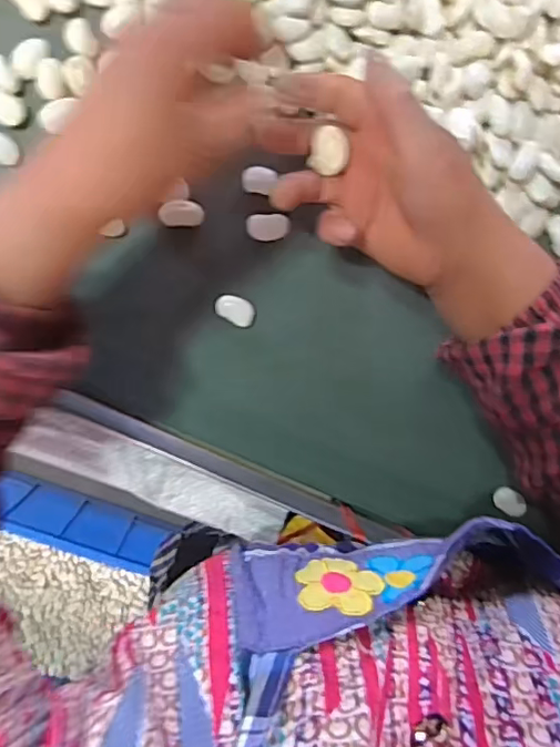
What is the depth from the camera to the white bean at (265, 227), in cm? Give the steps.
Edge pixels: (245, 228), (291, 226)
Real size across the line of sight ≈ 2.8 cm
Apparent size = √((291 - 245)² + (228 - 226)²) = 46 px
Focal length ≈ 630 px
Distance from the camera = focal length × real size / apparent size = 630 × 2.8 / 46 = 38.3 cm
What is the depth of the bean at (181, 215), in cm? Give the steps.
Edge pixels: (157, 214), (204, 214)
Real size across the line of sight ≈ 2.9 cm
Apparent size = 204 - 157 = 47 px
Distance from the camera = focal length × real size / apparent size = 630 × 2.9 / 47 = 38.9 cm
